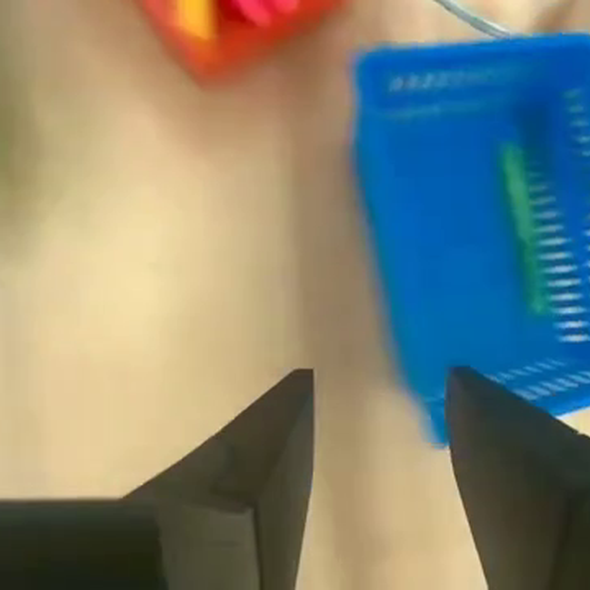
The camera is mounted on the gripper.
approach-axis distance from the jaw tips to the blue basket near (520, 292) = 16 cm.
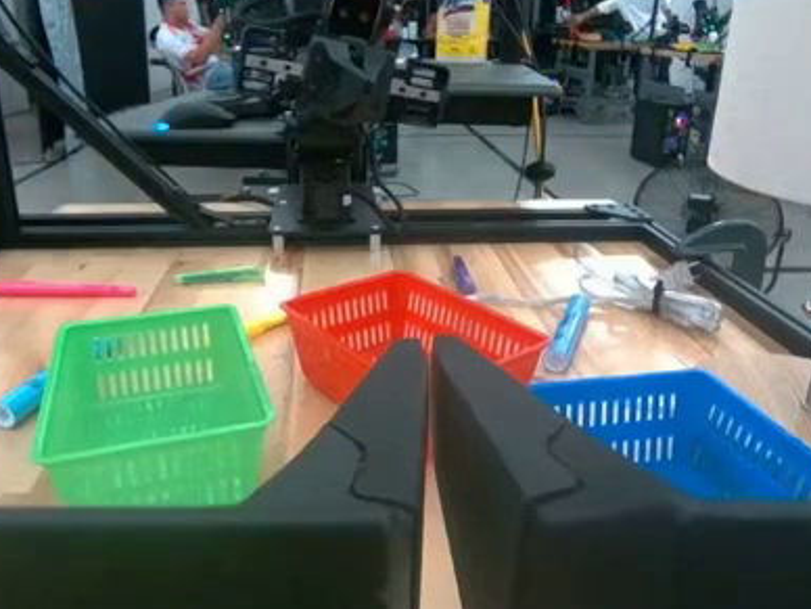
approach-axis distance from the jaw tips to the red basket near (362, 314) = 36 cm.
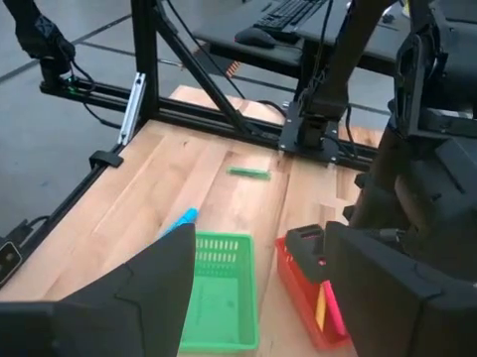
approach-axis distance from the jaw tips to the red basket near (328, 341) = 21 cm.
